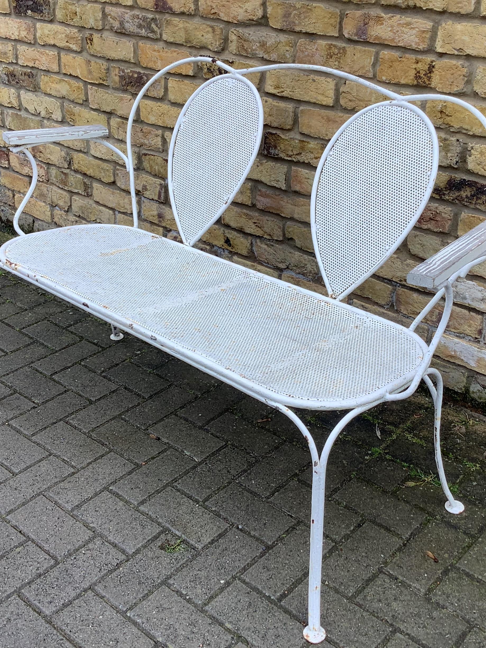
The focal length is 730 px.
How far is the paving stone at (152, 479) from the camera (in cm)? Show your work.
Edge pixels: (121, 495), (183, 455)
Actual size ≈ 23.1 cm
Size in the image = √((183 − 121)² + (495 − 455)²) = 74 px
Distance = focal length × actual size / size in the image = 730 × 23.1 / 74 = 227.9 cm
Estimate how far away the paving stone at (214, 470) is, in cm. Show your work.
Edge pixels: (187, 493), (244, 452)
Actual size ≈ 22.1 cm
Size in the image = √((244 − 187)² + (493 − 452)²) = 70 px
Distance = focal length × actual size / size in the image = 730 × 22.1 / 70 = 230.5 cm
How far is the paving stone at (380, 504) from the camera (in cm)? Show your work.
Edge pixels: (344, 486), (416, 527)
Actual size ≈ 24.5 cm
Size in the image = √((416 − 344)² + (527 − 486)²) = 83 px
Distance = focal length × actual size / size in the image = 730 × 24.5 / 83 = 215.5 cm
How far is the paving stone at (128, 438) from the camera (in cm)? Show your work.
Edge pixels: (92, 434), (164, 446)
Actual size ≈ 24.7 cm
Size in the image = √((164 − 92)² + (446 − 434)²) = 73 px
Distance = focal length × actual size / size in the image = 730 × 24.7 / 73 = 247.0 cm
